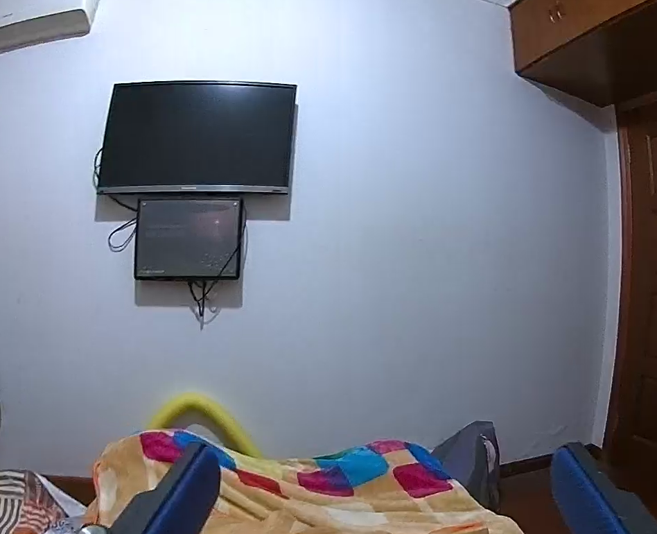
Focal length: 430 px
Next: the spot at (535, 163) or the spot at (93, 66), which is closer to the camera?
the spot at (93, 66)
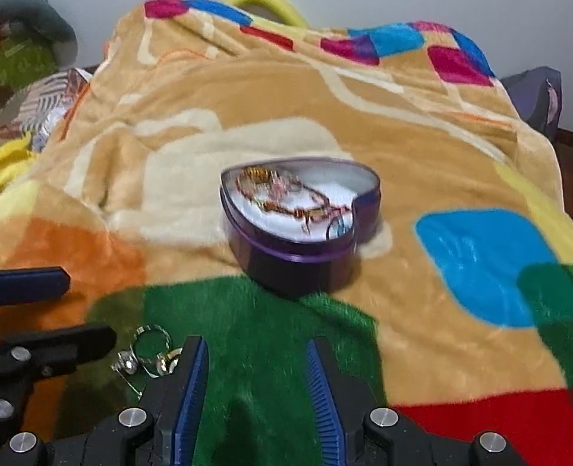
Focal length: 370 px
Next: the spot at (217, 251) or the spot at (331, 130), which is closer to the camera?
the spot at (217, 251)
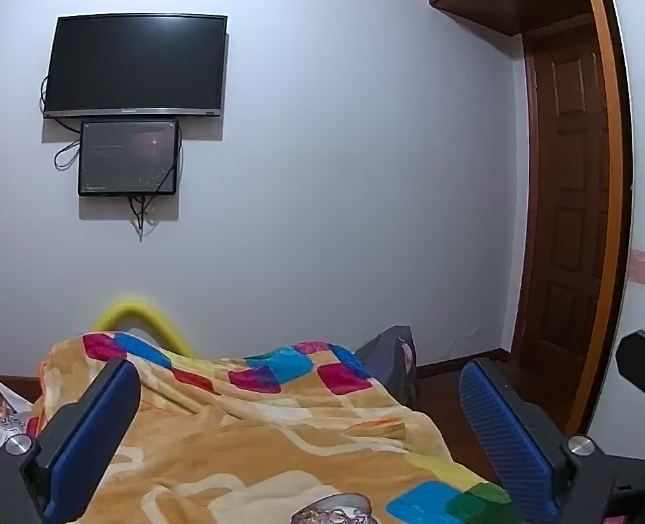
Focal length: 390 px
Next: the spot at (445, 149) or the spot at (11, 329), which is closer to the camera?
the spot at (11, 329)
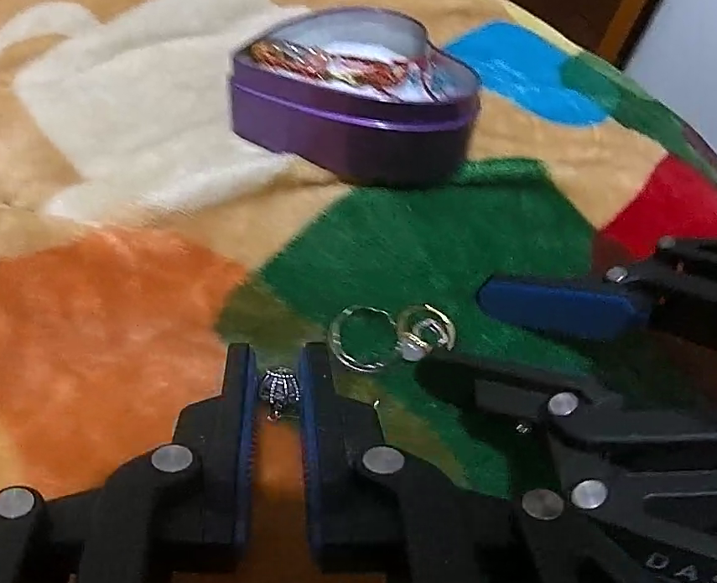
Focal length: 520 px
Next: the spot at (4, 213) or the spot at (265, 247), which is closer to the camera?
the spot at (4, 213)
